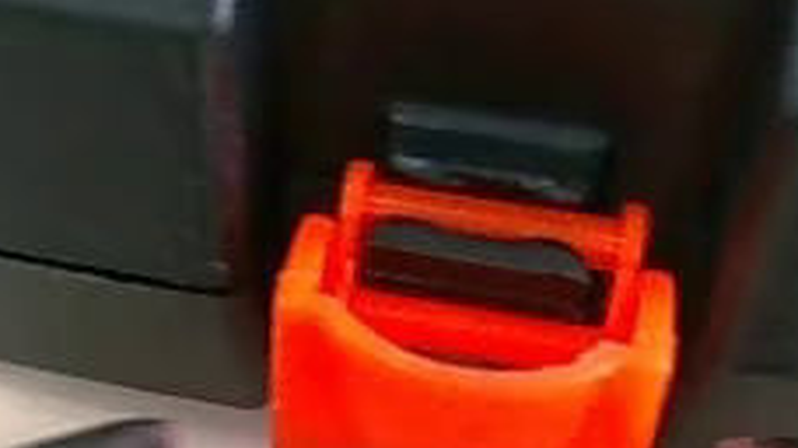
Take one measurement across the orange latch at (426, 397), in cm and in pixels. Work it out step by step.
Real size ≈ 2.8 cm
Edge pixels: (270, 372), (657, 436)
Size in the image = sqrt((657 - 270)^2 + (436 - 372)^2) = 392 px
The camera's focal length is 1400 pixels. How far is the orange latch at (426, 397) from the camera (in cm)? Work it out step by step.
Distance from the camera = focal length * real size / size in the image = 1400 * 2.8 / 392 = 10.0 cm
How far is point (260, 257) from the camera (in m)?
0.110
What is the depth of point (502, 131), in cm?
10.3
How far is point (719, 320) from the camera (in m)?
0.103
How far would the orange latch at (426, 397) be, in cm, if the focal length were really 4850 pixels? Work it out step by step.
Distance from the camera = focal length * real size / size in the image = 4850 * 2.8 / 392 = 34.6 cm
